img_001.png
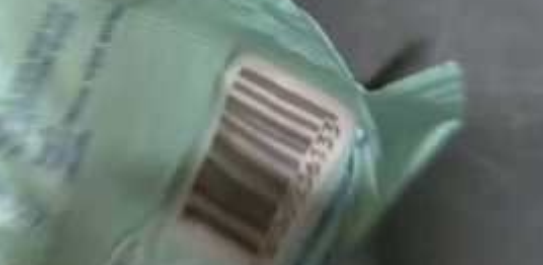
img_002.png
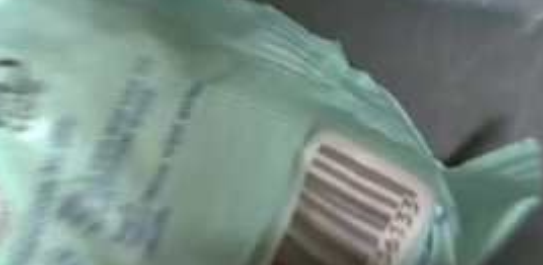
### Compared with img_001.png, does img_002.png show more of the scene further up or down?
Up.

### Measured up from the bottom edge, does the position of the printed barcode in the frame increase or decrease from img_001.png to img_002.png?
Decrease.

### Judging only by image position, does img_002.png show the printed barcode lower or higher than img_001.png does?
Lower.

